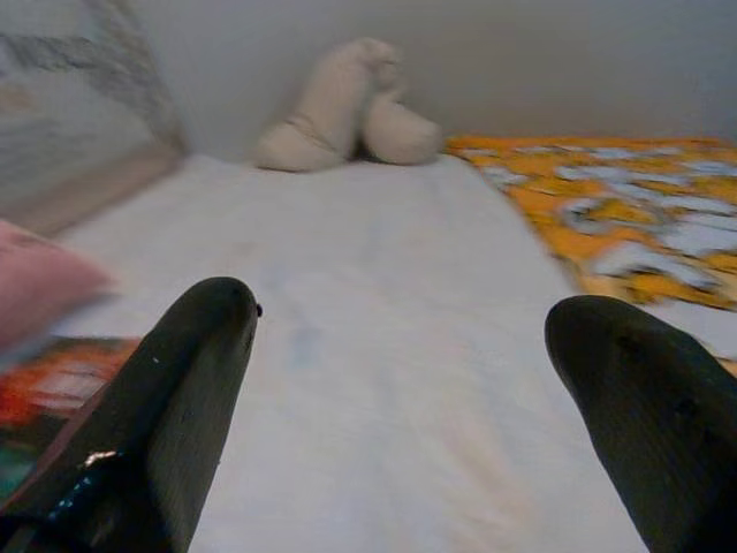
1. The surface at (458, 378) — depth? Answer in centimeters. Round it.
It's roughly 41 centimeters from the lens.
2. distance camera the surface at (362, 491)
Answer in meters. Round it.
Its depth is about 0.31 meters.
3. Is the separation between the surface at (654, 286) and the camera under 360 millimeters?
No.
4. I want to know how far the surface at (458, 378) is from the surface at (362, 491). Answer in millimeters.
Roughly 141 millimeters.
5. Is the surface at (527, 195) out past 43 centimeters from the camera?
Yes.
